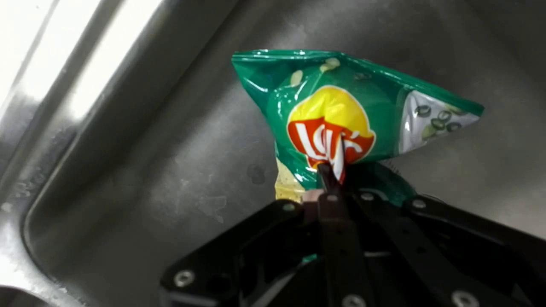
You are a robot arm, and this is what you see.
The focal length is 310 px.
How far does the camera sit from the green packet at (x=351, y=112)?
About 5.5 inches
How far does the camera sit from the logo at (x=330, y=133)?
About 5.6 inches
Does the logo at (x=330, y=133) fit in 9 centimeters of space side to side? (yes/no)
Yes
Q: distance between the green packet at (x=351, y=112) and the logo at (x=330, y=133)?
About 0.5 inches
